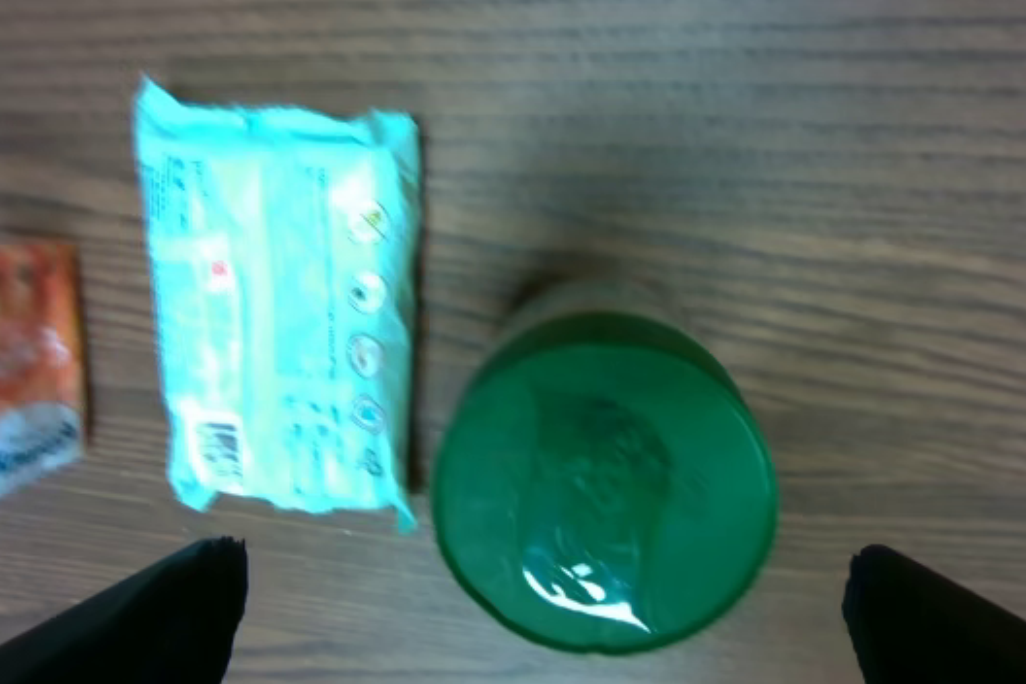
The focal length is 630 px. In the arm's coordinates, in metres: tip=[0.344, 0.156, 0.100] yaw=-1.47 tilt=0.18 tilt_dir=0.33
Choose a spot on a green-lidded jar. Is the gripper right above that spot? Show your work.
Green-lidded jar: pixel (607, 488)
Spot straight below the gripper: (550, 530)
Gap right in the image ≈ 0.010 m
Gap up in the image ≈ 0.008 m
Image right, in the arm's axes = (cos(yaw), sin(yaw)) = (cos(-1.47), sin(-1.47)) = (0.101, -0.995)
Image up, in the arm's axes = (-sin(yaw), cos(yaw)) = (0.995, 0.101)
Move = gap right * image right + gap up * image up = 0.010 * (0.101, -0.995) + 0.008 * (0.995, 0.101) = (0.009, -0.009) m
Target = tip + move = (0.344, 0.156) + (0.009, -0.009) = (0.353, 0.147) m
Distance to move = sqrt(0.009^2 + (-0.009)^2) = 0.013 m
Lined up (within 0.02 m)? 0.013 < 0.02, so yes
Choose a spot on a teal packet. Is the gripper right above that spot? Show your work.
Teal packet: pixel (278, 183)
Spot straight below the gripper: (550, 530)
Gap right in the image ≈ -0.075 m
Gap up in the image ≈ 0.056 m
Image right, in the arm's axes = (cos(yaw), sin(yaw)) = (cos(-1.47), sin(-1.47)) = (0.101, -0.995)
Image up, in the arm's axes = (-sin(yaw), cos(yaw)) = (0.995, 0.101)
Move = gap right * image right + gap up * image up = -0.075 * (0.101, -0.995) + 0.056 * (0.995, 0.101) = (0.048, 0.080) m
Target = tip + move = (0.344, 0.156) + (0.048, 0.080) = (0.392, 0.236) m
Distance to move = sqrt(0.048^2 + 0.080^2) = 0.093 m
Lined up (within 0.02 m)? 0.093 >= 0.02, so no
